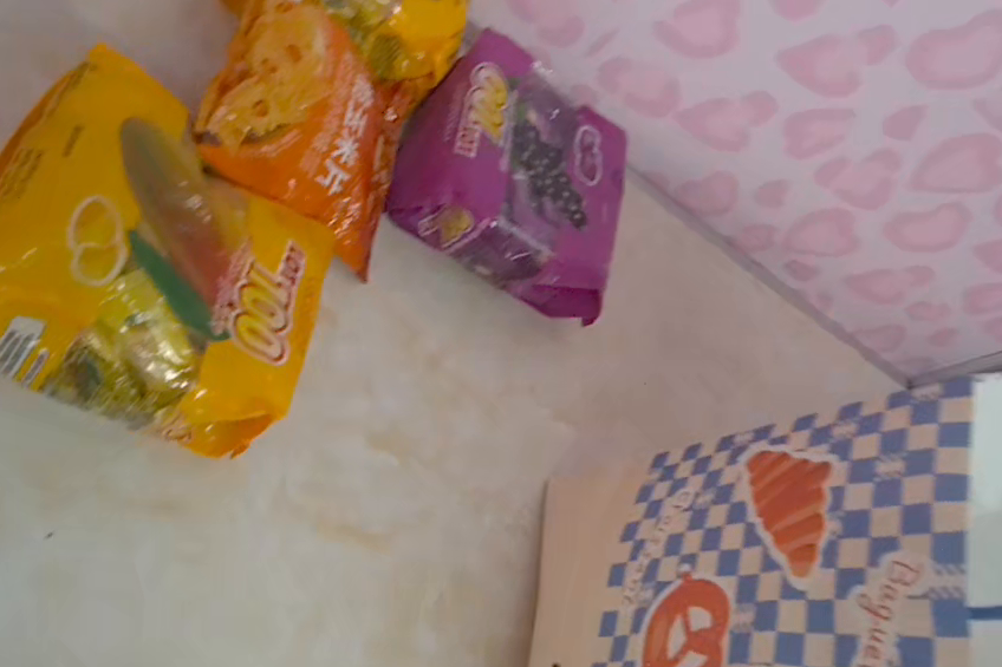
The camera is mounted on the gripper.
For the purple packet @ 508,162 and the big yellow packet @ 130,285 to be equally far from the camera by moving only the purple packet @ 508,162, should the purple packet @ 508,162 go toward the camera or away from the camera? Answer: Toward the camera.
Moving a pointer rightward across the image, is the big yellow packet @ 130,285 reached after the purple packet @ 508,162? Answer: No.
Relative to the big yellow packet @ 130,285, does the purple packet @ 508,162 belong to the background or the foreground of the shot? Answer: The background.
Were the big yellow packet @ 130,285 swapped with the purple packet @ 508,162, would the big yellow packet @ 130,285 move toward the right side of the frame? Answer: Yes.
